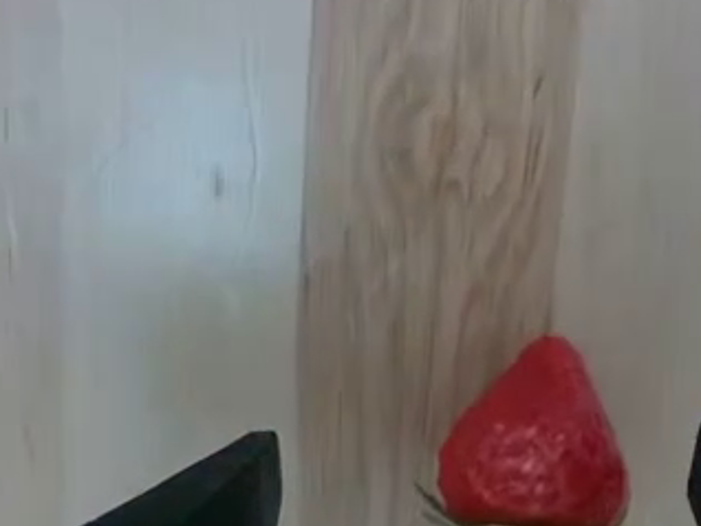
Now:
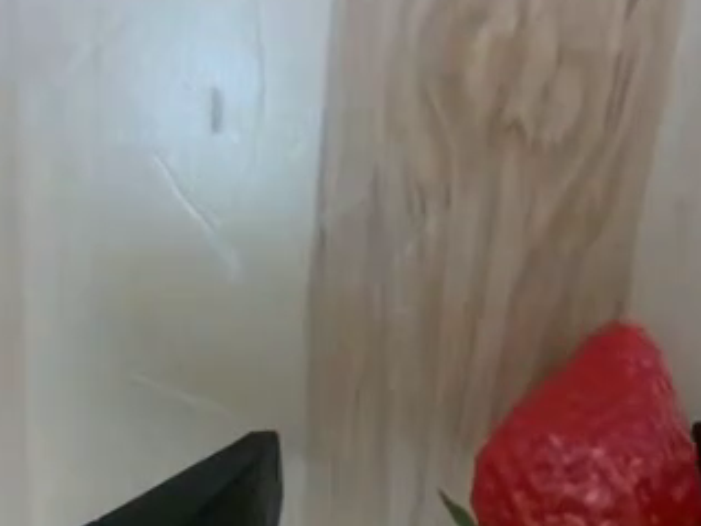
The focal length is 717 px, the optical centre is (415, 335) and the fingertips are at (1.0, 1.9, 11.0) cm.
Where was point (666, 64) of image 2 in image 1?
[567, 135]
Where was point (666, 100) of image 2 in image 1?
[569, 161]
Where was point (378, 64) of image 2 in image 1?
[345, 143]
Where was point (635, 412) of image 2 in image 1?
[559, 400]
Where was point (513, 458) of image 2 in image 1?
[467, 443]
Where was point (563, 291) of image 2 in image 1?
[501, 310]
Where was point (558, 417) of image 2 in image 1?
[502, 408]
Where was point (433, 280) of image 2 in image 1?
[396, 307]
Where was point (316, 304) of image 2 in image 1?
[303, 331]
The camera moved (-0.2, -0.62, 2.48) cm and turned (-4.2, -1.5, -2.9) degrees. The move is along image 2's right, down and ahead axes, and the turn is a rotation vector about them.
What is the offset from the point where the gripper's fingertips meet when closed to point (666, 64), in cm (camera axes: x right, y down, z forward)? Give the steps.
Same point in image 1: (567, 135)
Lens distortion: small
Corrected for the turn = (567, 135) rotated by (4.2, 1.5, 2.9) degrees = (602, 84)
Disparity in x = 602 - 666 = -64 px
Pixels from centre = 602 - 415 = 187 px
Depth = (focal length * move right - pixels from centre * move ahead) / disparity = (717 * (-0.2) - 187 * 2.48) / (-64) = (-143.4 - 463.76) / (-64) = -607.16 / (-64) = 9.5 cm
Right of the camera = (x - centre x) * depth / focal length = (666 - 415) * 9.5 / 717 = 3.3 cm
Down from the camera = (y - centre y) * depth / focal length = (64 - 335) * 9.5 / 717 = -3.6 cm
From the fingertips = (right, down, depth) - fingertips = (3.3, -3.6, 9.5) - (1.0, 1.9, 11.0) = (2.3, -5.5, -1.5) cm
Between the fingers? no
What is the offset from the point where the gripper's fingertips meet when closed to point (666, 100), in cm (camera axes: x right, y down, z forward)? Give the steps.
Same point in image 1: (569, 161)
Lens distortion: small
Corrected for the turn = (569, 161) rotated by (4.2, 1.5, 2.9) degrees = (602, 112)
Disparity in x = 602 - 666 = -64 px
Pixels from centre = 602 - 415 = 187 px
Depth = (focal length * move right - pixels from centre * move ahead) / disparity = (717 * (-0.2) - 187 * 2.48) / (-64) = (-143.4 - 463.76) / (-64) = -607.16 / (-64) = 9.5 cm
Right of the camera = (x - centre x) * depth / focal length = (666 - 415) * 9.5 / 717 = 3.3 cm
Down from the camera = (y - centre y) * depth / focal length = (100 - 335) * 9.5 / 717 = -3.1 cm
From the fingertips = (right, down, depth) - fingertips = (3.3, -3.1, 9.5) - (1.0, 1.9, 11.0) = (2.3, -5.0, -1.5) cm
Between the fingers? no
